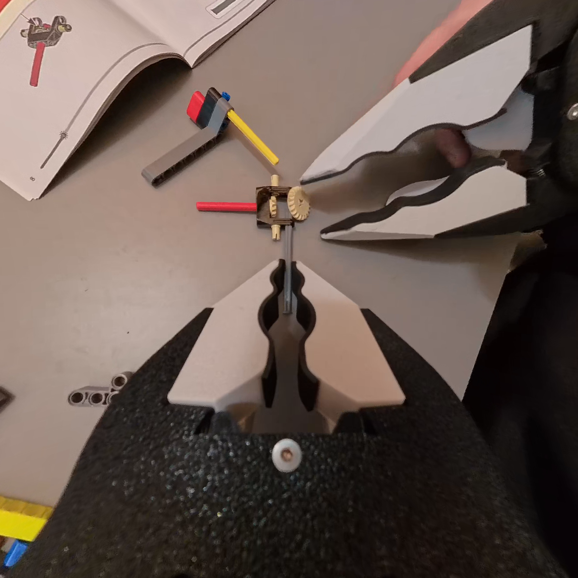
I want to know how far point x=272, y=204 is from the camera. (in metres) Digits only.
0.150
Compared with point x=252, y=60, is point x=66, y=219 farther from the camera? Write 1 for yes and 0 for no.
0
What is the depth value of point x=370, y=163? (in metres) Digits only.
0.182
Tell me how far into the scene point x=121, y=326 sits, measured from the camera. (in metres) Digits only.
0.129
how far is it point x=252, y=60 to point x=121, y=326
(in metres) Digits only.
0.199
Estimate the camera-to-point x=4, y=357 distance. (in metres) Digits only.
0.116
